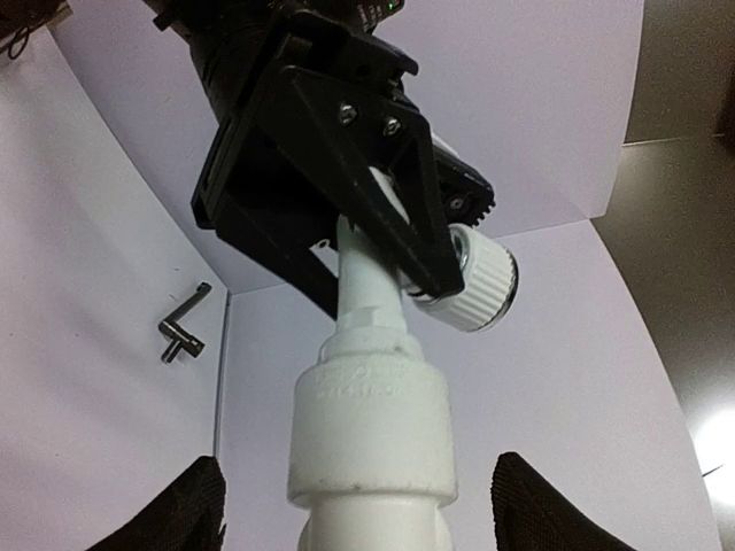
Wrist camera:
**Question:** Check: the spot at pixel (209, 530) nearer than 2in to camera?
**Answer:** No.

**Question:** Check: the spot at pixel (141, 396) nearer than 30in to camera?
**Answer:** Yes.

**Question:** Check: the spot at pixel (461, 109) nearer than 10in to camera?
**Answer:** No.

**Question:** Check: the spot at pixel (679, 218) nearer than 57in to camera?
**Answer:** Yes.

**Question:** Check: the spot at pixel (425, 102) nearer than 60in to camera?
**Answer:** Yes.

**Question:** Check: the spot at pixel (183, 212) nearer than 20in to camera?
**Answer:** No.

